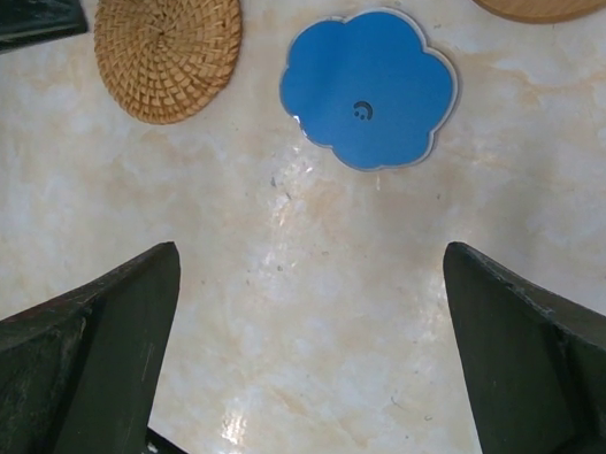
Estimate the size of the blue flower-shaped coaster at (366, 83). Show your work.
Actual span ≈ 7.2 cm
Edges: (334, 151), (403, 14)
Span in the image = √((403 - 334)² + (151 - 14)²) = 153 px
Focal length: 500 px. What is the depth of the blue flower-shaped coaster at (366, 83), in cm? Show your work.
Depth = focal length · actual span / span in the image = 500 · 7.2 / 153 = 23.5 cm
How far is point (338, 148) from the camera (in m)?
0.245
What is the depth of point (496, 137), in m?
0.215
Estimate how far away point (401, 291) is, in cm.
23.7
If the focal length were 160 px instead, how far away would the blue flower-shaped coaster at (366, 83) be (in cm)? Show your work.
Depth = focal length · actual span / span in the image = 160 · 7.2 / 153 = 7.5 cm
